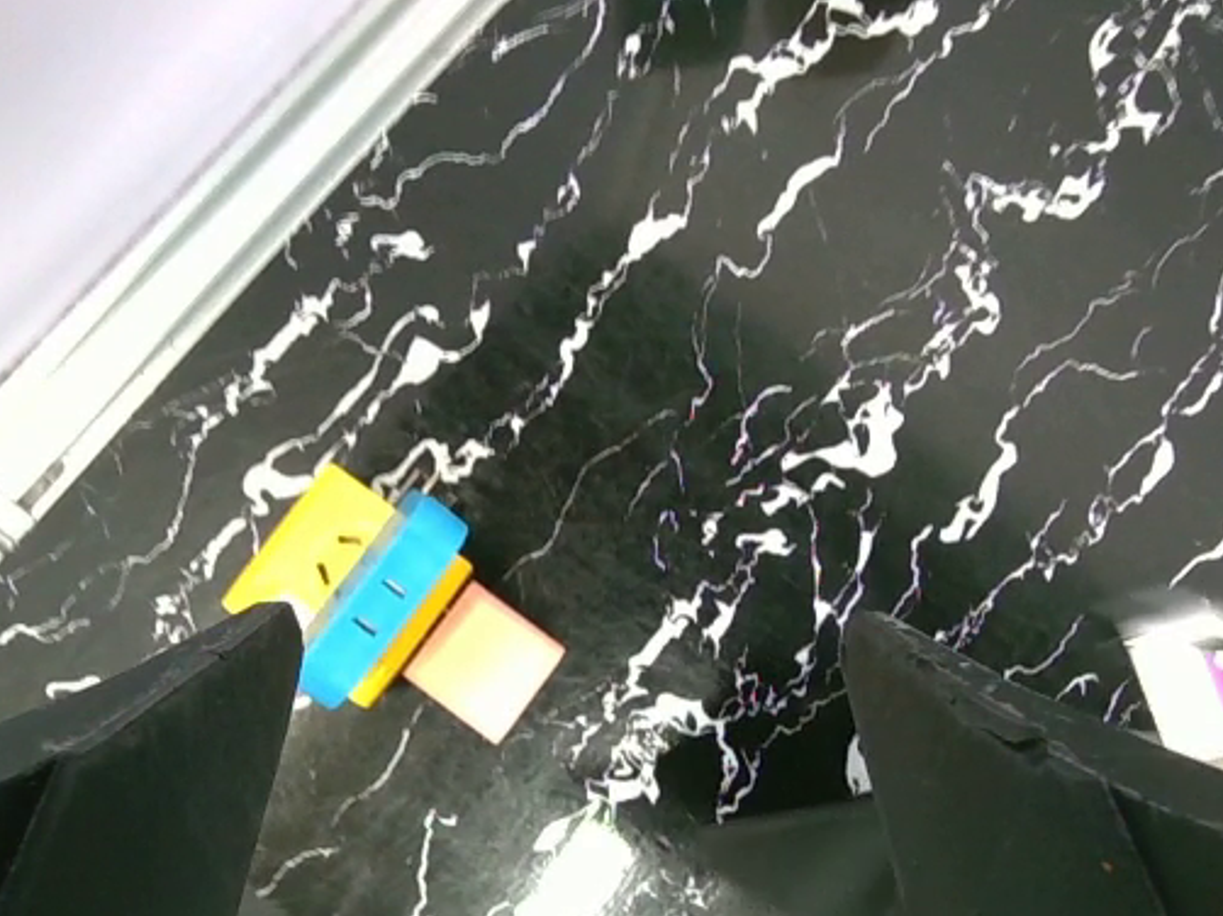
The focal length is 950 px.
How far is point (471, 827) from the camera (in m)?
0.362
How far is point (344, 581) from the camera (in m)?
0.287
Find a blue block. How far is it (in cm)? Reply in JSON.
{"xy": [391, 602], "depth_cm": 25.4}
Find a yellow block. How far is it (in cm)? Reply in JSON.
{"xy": [296, 551], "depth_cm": 30.8}
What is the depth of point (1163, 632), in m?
0.239
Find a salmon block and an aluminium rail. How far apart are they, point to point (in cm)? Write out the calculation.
Salmon block: pixel (488, 661), depth ~ 33.3 cm
Aluminium rail: pixel (171, 278), depth ~ 37.3 cm
Offset in the image plane ~ 19.4 cm
Depth offset = 37.3 - 33.3 = 4.0 cm
Distance = sqrt(offset in the image plane**2 + depth offset**2) = sqrt(19.4**2 + 4.0**2) = 19.8 cm
